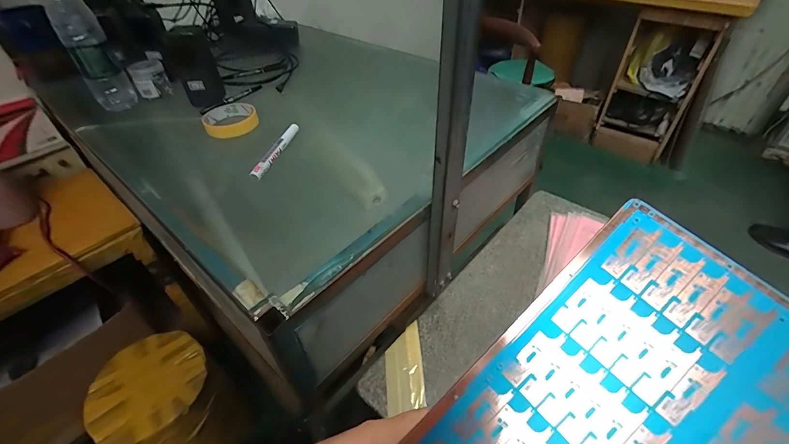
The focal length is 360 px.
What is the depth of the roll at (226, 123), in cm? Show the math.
Edge pixels: (204, 128), (257, 112)
Actual span across the line of sight ≈ 9.8 cm
Span in pixels = √((257 − 204)² + (128 − 112)²) = 55 px
Distance = focal length × actual span ÷ span in pixels = 360 × 9.8 ÷ 55 = 64.1 cm
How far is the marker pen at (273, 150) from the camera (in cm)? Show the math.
Edge pixels: (297, 124), (253, 177)
Actual span across the line of sight ≈ 10.6 cm
Span in pixels = √((297 − 253)² + (177 − 124)²) = 69 px
Distance = focal length × actual span ÷ span in pixels = 360 × 10.6 ÷ 69 = 55.3 cm
